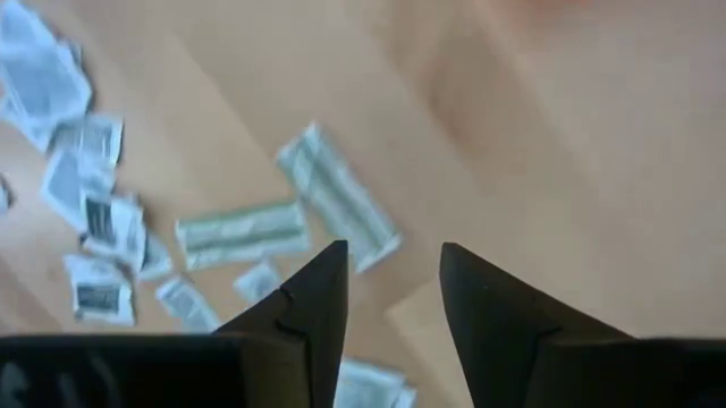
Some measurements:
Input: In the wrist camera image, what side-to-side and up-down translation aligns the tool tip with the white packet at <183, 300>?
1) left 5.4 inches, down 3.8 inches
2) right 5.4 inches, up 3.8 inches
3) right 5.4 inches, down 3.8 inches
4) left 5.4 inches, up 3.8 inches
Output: 1
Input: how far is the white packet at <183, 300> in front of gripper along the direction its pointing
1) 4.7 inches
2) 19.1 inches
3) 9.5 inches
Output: 1
